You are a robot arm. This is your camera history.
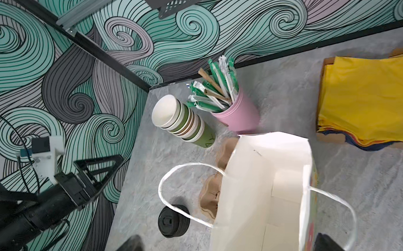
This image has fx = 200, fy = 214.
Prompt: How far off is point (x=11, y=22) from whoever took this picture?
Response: 69.8 cm

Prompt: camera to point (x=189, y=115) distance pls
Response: 54.6 cm

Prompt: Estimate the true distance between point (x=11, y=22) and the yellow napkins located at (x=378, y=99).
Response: 104.3 cm

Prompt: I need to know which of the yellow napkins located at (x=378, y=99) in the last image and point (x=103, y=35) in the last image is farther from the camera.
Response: point (x=103, y=35) in the last image

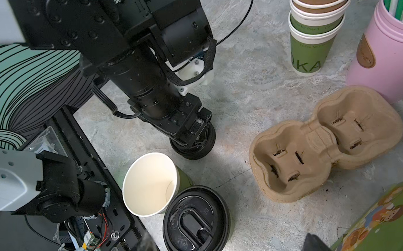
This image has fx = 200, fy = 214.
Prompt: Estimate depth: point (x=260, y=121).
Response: 39.1 cm

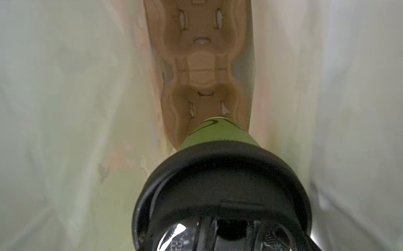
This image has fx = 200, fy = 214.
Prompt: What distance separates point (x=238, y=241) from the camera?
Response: 7.8 cm

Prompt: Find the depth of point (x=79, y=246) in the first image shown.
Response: 77.4 cm

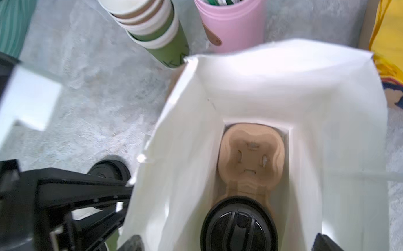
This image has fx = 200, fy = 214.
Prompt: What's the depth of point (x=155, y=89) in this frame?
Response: 44.0 cm

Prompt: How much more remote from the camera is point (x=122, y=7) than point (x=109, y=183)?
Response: 10.1 cm

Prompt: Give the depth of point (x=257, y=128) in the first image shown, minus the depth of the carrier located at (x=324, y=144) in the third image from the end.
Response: 33.8 cm

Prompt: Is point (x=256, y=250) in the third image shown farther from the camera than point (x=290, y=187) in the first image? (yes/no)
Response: no

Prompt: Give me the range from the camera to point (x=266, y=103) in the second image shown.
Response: 40.2 cm

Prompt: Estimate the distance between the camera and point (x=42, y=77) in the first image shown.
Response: 74.3 cm

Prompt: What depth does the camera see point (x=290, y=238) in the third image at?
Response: 7.0 cm

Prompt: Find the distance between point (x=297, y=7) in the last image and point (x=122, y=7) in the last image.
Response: 33.1 cm

